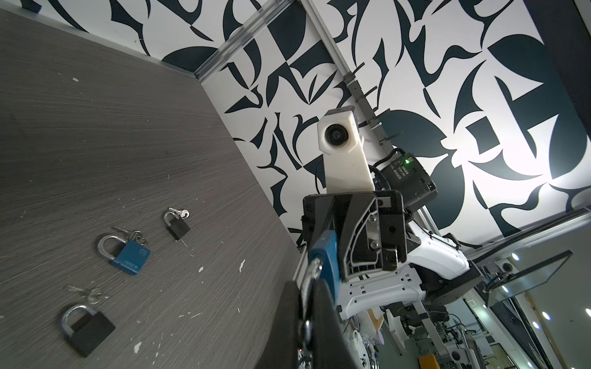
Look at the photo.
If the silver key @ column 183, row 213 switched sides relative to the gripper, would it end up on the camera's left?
no
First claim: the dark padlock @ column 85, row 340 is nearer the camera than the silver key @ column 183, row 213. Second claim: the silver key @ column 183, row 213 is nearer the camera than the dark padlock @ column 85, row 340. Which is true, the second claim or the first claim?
the first claim
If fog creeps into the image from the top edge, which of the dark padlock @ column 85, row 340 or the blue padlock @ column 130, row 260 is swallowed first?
the blue padlock
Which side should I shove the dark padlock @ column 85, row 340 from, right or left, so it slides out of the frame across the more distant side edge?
left
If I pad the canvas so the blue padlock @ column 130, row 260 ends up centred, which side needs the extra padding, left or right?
left
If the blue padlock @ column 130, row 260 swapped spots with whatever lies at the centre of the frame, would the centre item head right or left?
left
